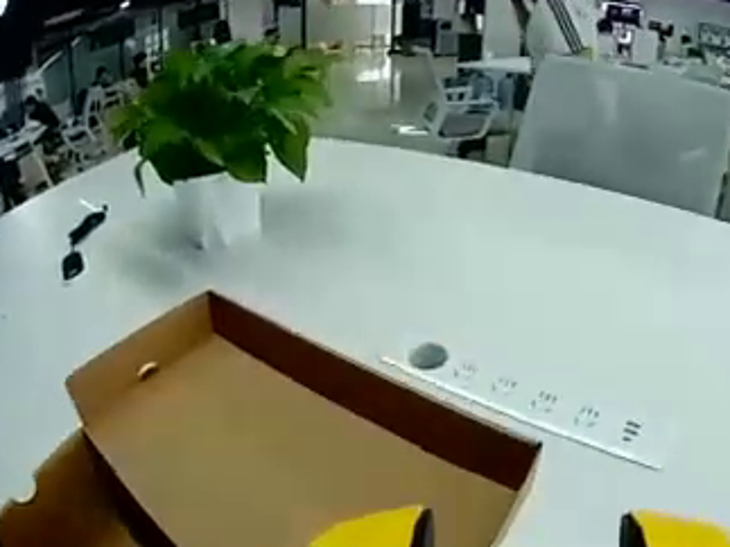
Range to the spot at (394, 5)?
194.9in

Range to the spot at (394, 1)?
194.1in

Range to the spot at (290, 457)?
11.1in

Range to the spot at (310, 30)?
207.8in

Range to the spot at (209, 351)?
15.1in

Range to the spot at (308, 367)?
13.0in

